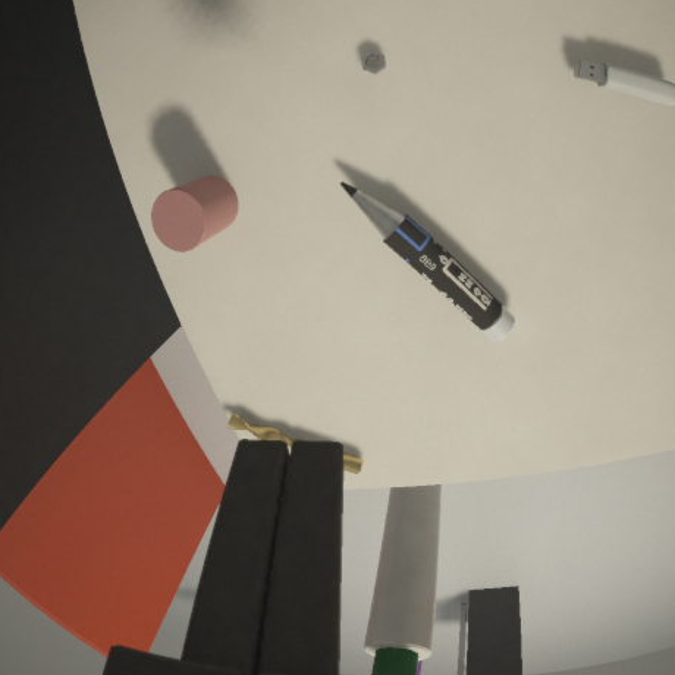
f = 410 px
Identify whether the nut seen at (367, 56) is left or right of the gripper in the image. right
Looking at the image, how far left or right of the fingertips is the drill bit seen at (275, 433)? left 3.5 centimeters
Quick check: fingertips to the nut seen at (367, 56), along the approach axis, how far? about 10.9 centimeters
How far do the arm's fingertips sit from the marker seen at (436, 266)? about 11.0 centimeters
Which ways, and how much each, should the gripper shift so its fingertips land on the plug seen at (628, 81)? right 13.0 centimeters / up 11.2 centimeters / forward 8.2 centimeters
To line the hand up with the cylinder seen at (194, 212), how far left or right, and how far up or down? left 5.2 centimeters / up 4.6 centimeters
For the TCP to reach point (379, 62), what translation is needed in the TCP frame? right 2.7 centimeters / up 10.8 centimeters / forward 11.4 centimeters
